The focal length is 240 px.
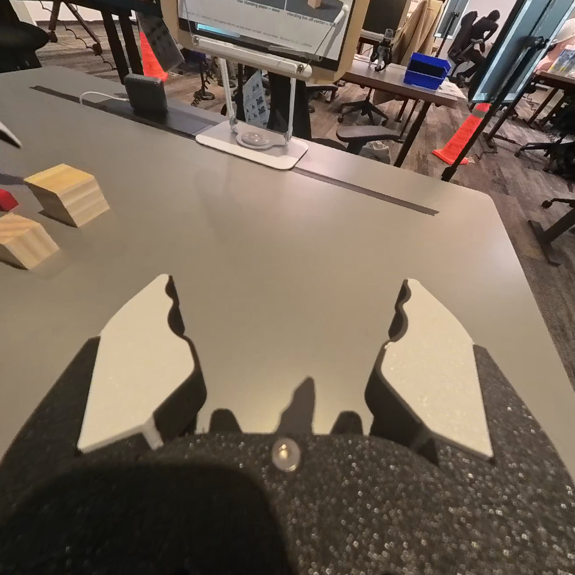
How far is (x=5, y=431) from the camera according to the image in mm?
183

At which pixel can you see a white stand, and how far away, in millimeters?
(253,143), 533 millimeters

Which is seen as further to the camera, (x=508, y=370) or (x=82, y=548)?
(x=508, y=370)

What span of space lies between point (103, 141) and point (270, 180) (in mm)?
332

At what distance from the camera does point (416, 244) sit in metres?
0.41

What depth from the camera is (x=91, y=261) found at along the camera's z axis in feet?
0.95

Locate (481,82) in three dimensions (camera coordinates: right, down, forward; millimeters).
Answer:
(645, -682, 802)

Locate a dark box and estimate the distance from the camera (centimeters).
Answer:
[146,93], 55.4 centimeters

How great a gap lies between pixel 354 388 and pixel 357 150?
91.7 centimetres

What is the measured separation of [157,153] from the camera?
0.47m

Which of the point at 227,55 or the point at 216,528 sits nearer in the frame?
the point at 216,528

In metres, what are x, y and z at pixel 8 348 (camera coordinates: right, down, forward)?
(-0.252, 0.055, 0.218)

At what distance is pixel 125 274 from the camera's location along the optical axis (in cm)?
28.5

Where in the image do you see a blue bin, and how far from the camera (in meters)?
(428, 71), 1.395 meters

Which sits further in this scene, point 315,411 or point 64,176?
point 64,176

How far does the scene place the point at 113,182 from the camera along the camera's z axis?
1.287 ft

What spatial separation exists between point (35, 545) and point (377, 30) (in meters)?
2.27

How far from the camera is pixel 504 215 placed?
210.2cm

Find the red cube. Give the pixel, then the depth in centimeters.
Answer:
[6,199], 31.4 centimeters

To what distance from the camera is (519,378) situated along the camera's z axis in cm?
27.4

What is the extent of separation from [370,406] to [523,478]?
1.36 inches
